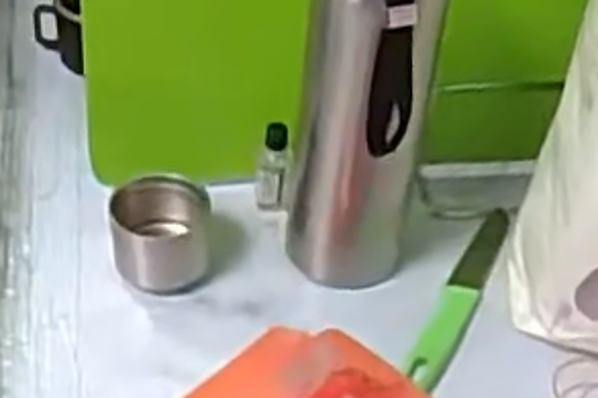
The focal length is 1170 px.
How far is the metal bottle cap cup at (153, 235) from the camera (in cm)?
74.2
